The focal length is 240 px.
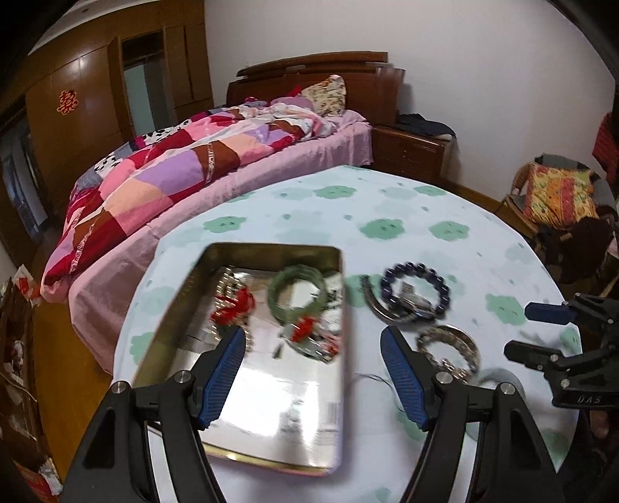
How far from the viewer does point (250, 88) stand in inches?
76.23

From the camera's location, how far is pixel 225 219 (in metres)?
0.352

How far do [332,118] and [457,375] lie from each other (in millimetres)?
1616

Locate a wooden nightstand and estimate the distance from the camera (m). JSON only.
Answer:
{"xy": [409, 154], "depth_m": 1.356}

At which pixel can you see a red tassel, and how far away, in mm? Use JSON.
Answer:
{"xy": [242, 303], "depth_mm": 227}

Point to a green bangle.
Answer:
[298,293]

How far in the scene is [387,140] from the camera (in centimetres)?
139.9

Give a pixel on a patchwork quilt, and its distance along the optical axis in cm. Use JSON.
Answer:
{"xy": [193, 163], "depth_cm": 77.1}

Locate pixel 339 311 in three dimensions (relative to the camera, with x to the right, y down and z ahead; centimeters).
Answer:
(2.5, 4.2, 22.2)

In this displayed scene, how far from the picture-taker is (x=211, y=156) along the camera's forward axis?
82.2 centimetres

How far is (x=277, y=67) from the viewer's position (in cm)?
170.3

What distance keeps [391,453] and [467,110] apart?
1941mm

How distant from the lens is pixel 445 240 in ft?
0.980

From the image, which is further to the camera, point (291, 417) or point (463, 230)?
point (463, 230)

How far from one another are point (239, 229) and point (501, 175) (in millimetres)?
1905

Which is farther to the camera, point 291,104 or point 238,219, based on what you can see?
point 291,104

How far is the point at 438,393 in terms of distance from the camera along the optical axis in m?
0.065

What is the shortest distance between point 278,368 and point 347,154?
1391mm

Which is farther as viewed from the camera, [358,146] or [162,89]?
[162,89]

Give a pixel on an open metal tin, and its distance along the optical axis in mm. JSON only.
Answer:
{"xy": [181, 293], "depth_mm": 197}

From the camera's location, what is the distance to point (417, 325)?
0.214m

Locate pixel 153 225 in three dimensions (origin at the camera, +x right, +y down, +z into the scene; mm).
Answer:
(-530, -137, 657)

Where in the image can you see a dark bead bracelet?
(416, 288)
